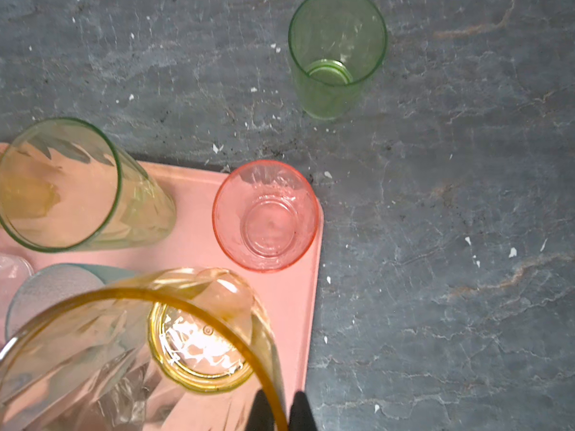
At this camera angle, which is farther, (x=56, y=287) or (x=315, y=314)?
(x=315, y=314)

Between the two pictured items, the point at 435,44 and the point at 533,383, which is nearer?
the point at 533,383

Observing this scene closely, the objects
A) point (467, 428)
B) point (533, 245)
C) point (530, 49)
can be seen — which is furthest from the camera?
point (530, 49)

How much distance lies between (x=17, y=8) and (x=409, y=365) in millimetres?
577

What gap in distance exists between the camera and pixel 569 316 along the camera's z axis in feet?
1.096

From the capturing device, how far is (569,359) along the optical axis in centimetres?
32.9

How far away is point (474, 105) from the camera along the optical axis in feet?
1.191

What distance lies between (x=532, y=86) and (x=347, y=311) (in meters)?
0.312

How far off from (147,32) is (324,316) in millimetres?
358

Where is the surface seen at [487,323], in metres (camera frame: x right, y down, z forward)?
(0.205, 0.105, 0.333)

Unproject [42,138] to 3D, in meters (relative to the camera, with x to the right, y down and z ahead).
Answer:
(-0.164, -0.048, 0.215)

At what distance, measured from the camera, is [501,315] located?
33.4 cm

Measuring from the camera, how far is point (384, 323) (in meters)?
0.333

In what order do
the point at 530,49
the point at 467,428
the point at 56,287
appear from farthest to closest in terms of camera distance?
the point at 530,49
the point at 467,428
the point at 56,287

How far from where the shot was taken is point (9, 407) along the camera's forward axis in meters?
0.091

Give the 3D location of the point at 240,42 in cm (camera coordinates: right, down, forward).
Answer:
(-5.5, -18.5, 37.2)

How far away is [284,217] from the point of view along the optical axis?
343 millimetres

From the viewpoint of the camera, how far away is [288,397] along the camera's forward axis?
0.318m

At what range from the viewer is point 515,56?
37.0 cm

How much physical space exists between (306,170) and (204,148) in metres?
0.114

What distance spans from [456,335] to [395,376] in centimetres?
7.4

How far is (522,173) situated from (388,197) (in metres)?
0.148
